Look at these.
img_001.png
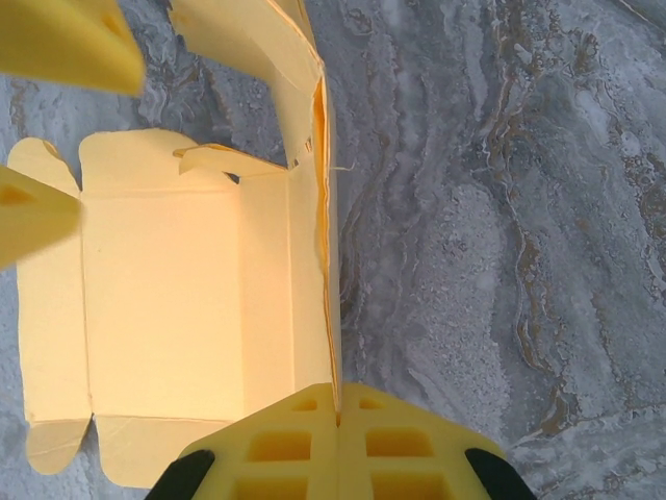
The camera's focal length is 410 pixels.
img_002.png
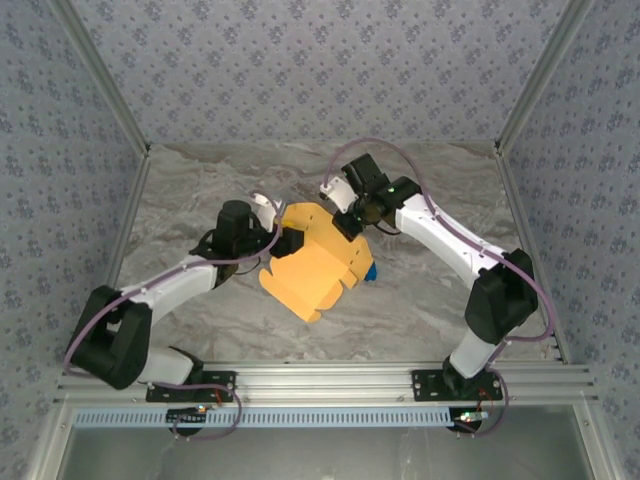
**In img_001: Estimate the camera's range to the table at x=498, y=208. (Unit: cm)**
26.6

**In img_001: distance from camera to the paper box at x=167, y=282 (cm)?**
25.2

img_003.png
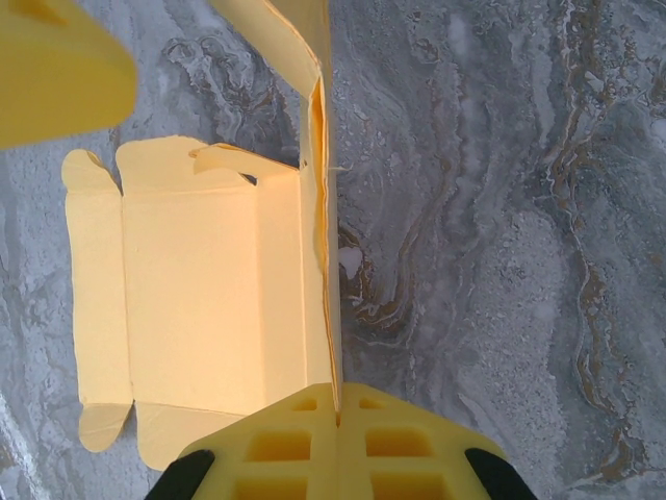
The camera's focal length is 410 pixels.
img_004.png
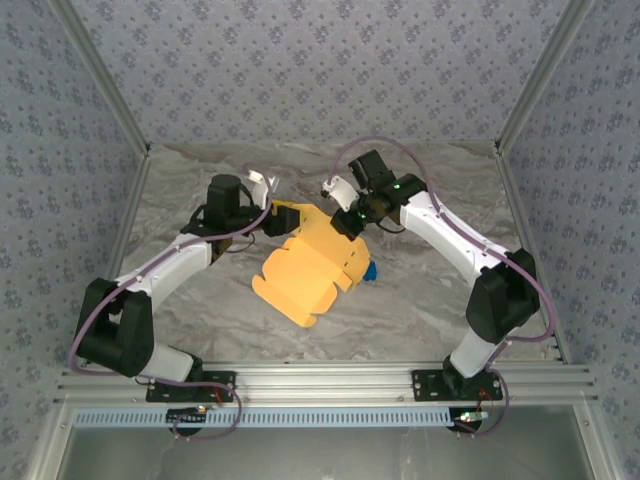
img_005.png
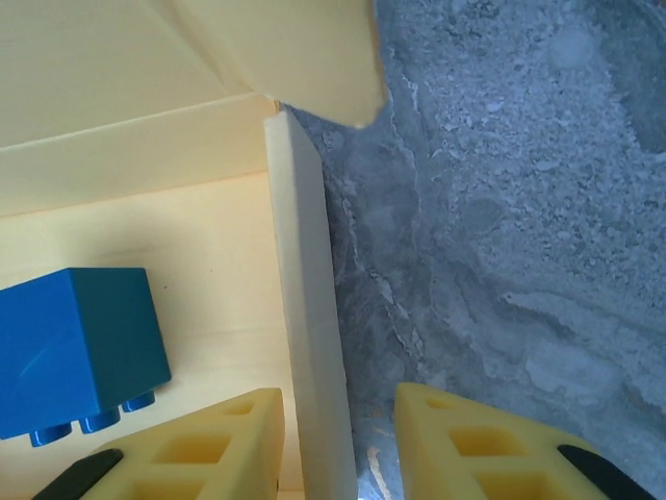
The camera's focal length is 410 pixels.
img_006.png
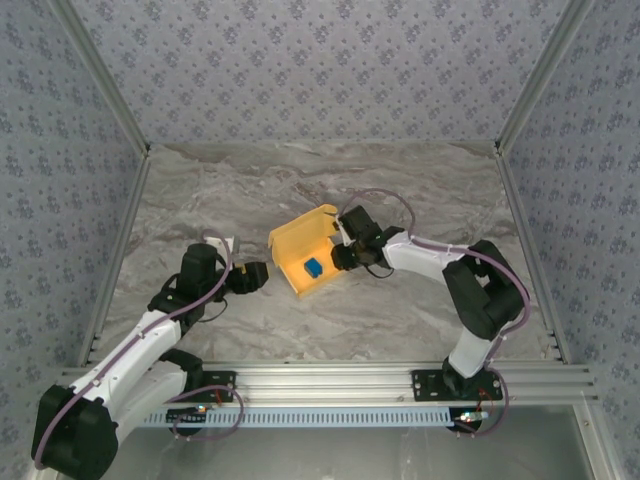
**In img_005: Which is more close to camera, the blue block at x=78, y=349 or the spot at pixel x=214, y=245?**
blue block at x=78, y=349

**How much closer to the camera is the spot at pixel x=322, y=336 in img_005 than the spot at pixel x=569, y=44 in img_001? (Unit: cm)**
18.1

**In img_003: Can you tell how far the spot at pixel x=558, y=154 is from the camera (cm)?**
26.7

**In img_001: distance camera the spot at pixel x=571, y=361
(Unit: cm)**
25.5

